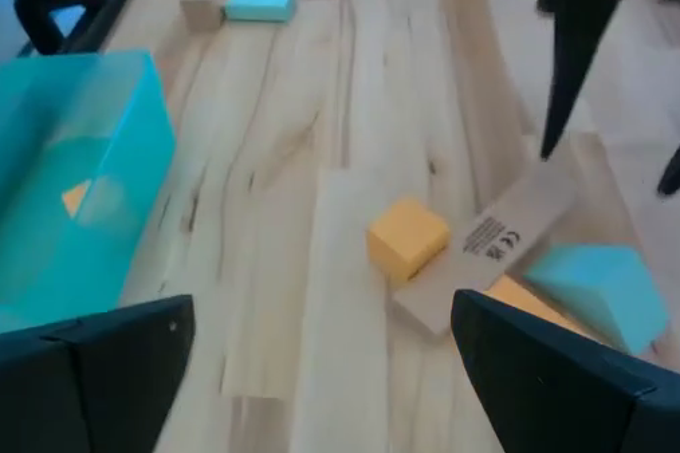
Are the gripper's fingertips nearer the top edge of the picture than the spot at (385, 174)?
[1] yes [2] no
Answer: 2
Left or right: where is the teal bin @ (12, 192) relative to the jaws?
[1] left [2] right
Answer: 1
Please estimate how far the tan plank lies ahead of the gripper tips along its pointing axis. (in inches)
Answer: 5 in
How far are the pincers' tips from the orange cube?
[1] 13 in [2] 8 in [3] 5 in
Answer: 3
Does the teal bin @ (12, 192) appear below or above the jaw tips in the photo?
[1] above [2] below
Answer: 1
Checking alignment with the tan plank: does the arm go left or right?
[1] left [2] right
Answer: 2
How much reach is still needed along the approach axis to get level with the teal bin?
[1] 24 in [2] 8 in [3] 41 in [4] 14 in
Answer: 2
